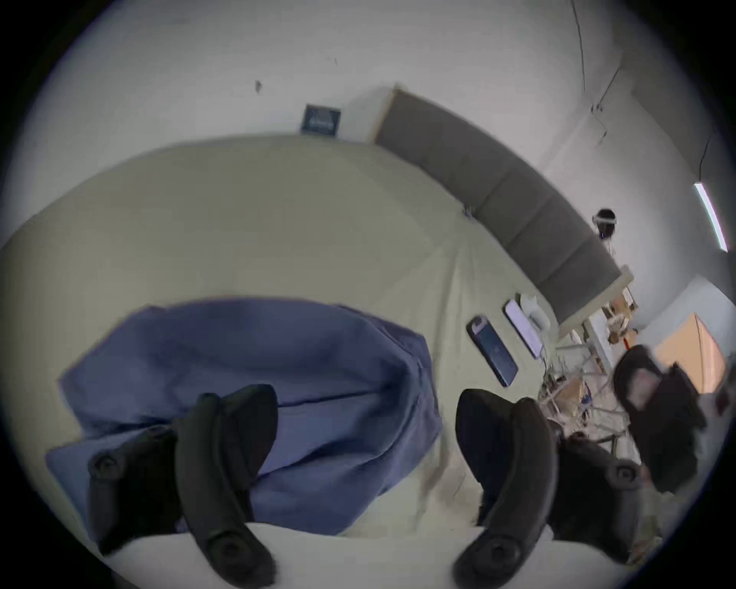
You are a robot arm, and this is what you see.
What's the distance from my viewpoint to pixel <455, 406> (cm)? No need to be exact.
28 cm

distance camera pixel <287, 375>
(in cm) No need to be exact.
22 cm

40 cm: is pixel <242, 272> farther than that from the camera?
No

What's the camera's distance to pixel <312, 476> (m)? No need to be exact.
0.16 m

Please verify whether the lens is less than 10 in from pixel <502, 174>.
No

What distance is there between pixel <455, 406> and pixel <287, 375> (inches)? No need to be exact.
9 in

